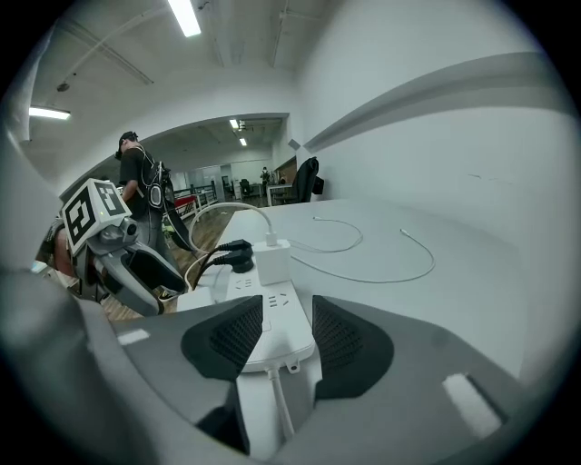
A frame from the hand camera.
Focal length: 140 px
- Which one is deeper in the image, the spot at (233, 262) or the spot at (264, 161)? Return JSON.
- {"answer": "spot at (264, 161)"}
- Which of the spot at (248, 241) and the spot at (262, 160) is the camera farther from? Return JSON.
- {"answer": "spot at (262, 160)"}
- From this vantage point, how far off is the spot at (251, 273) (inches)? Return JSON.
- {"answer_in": 8.1}
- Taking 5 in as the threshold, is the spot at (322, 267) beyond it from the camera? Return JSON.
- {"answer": true}
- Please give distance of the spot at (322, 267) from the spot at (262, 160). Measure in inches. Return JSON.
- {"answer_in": 220.3}
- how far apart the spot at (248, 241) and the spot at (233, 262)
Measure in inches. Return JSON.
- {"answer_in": 8.0}
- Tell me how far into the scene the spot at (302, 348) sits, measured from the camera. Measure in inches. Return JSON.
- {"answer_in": 4.0}
